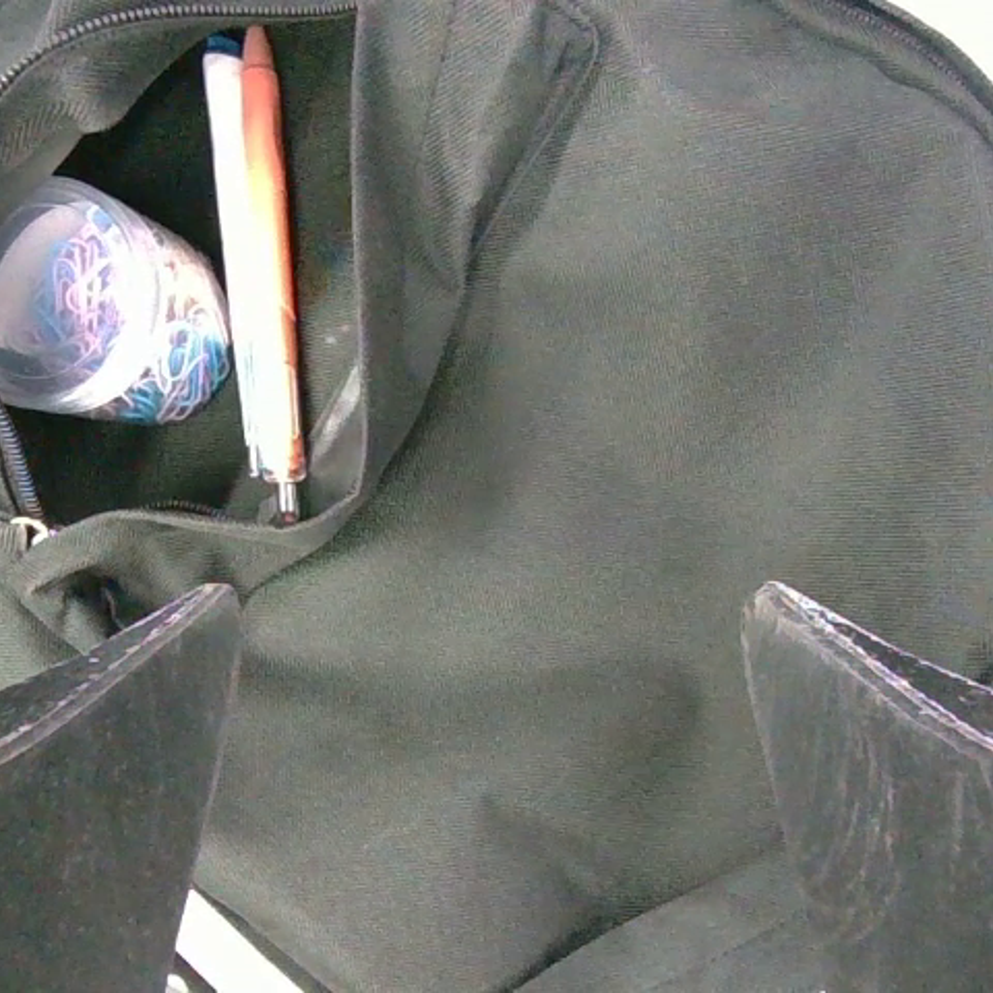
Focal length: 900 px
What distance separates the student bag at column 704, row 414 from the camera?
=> 22.5 centimetres
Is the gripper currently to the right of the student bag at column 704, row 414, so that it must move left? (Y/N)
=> N
